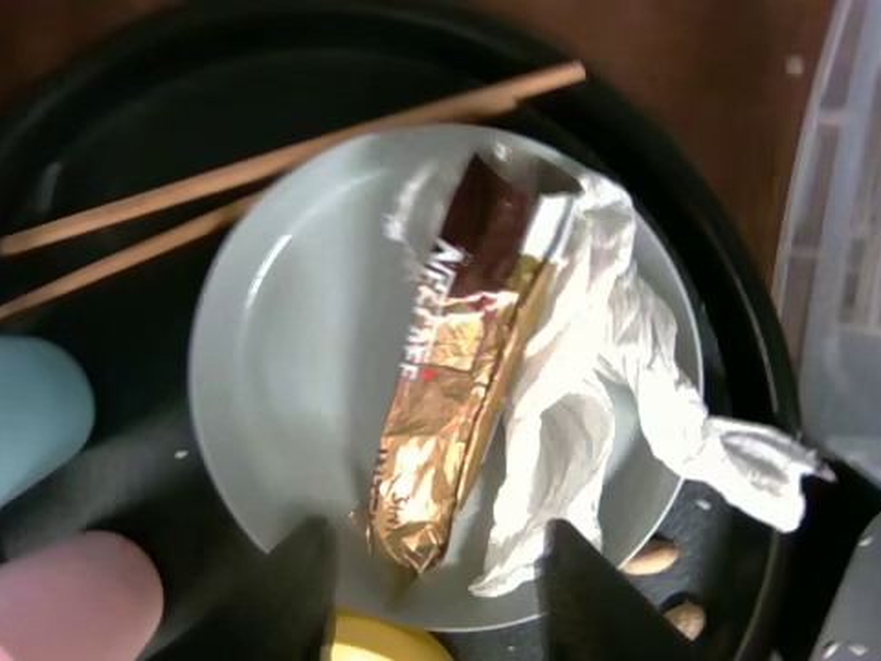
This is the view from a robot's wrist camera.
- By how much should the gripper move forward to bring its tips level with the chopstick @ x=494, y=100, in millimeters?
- ~149 mm
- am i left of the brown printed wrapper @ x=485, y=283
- Yes
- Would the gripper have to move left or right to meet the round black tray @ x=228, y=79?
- Left
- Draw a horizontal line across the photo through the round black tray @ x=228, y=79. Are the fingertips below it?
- Yes
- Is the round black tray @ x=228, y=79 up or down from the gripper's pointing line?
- Up
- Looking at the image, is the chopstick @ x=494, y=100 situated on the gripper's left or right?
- Right
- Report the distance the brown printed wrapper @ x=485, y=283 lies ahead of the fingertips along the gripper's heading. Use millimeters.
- ~102 mm
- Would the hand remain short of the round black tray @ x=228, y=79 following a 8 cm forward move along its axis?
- Yes
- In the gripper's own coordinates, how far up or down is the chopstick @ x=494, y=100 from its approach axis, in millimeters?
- Up by 58 mm
